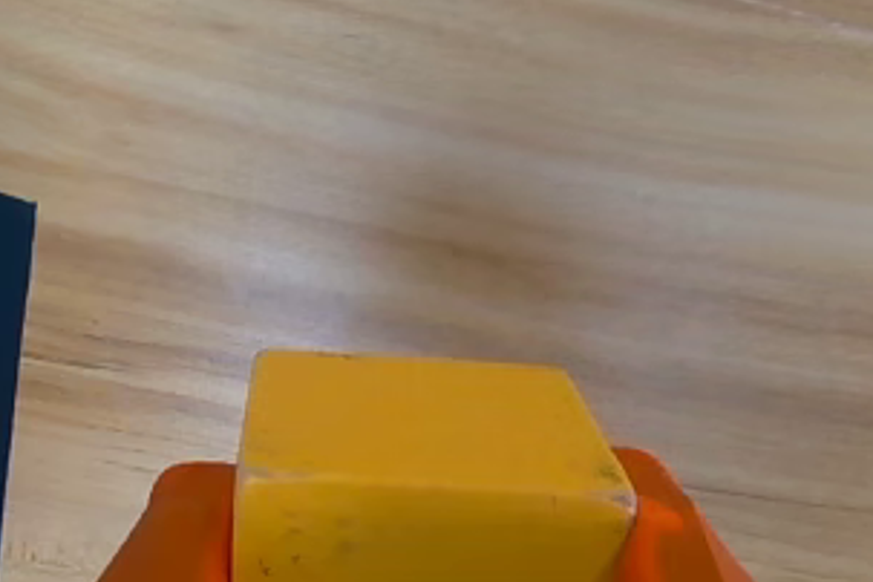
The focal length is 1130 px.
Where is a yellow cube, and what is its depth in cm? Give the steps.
Location: (433, 511)
Edges: (235, 555), (612, 575)
Apparent size = √((612 - 235)² + (575 - 555)²) = 378 px
Real size ≈ 4.1 cm
Depth = focal length × real size / apparent size = 1130 × 4.1 / 378 = 12.3 cm
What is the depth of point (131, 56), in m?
0.235
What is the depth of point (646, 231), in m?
0.236
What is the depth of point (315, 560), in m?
0.122
